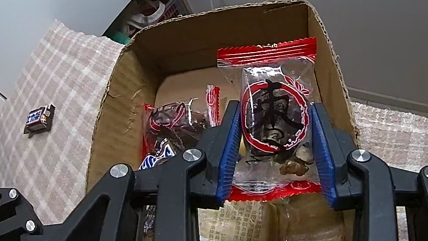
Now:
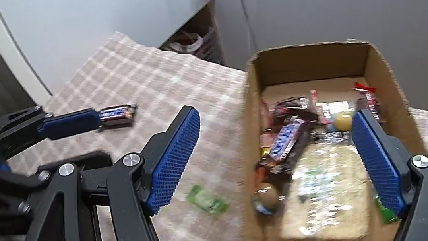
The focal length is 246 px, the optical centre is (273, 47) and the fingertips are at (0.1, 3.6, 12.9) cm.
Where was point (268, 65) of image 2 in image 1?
[157, 47]
